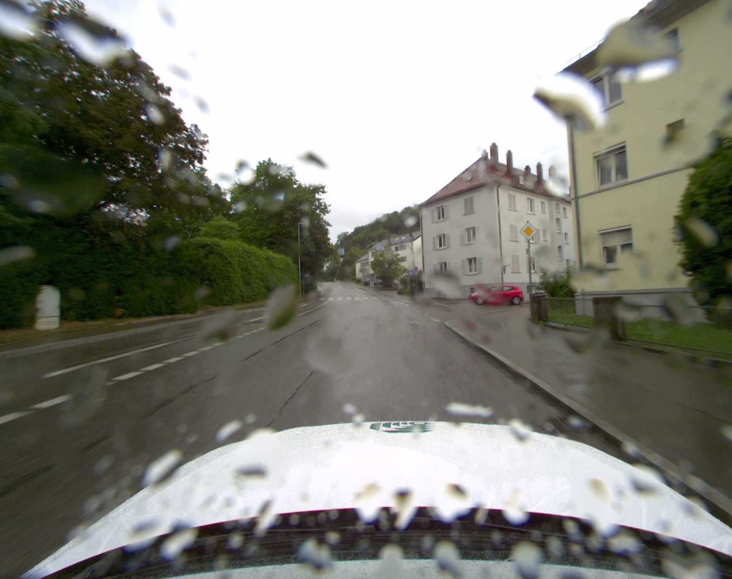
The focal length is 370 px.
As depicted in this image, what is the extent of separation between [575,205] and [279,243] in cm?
3232

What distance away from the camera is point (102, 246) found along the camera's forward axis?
585 inches

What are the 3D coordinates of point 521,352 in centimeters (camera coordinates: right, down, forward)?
(308, 121, 711)

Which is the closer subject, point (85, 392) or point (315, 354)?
point (85, 392)

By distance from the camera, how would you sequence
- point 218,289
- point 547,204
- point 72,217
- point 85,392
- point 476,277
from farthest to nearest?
1. point 547,204
2. point 476,277
3. point 218,289
4. point 72,217
5. point 85,392

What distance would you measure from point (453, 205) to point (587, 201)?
22220mm

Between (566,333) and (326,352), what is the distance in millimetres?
5719

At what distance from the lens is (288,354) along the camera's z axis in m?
8.23

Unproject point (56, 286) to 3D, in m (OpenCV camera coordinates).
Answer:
(-9.82, -0.11, 12.70)

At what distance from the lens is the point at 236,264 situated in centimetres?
2429

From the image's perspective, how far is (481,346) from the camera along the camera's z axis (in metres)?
8.28

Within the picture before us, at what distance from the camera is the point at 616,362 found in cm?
566

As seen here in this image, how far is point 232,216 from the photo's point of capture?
44.9 metres

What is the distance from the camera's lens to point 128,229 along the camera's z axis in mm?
14796

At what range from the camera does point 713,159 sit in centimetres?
656

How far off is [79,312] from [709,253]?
701 inches

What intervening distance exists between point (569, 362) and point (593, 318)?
2714 mm

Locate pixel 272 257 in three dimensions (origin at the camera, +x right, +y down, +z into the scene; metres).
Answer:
(-7.66, -2.68, 31.55)

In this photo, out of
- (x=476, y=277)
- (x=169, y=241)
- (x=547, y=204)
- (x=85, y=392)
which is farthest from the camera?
(x=547, y=204)

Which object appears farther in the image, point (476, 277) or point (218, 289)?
point (476, 277)

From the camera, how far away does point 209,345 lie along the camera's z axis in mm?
9930

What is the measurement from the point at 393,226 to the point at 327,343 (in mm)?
31460

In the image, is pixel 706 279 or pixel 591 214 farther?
pixel 591 214
